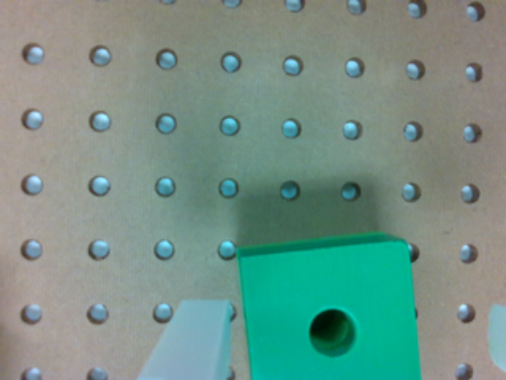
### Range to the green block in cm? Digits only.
17

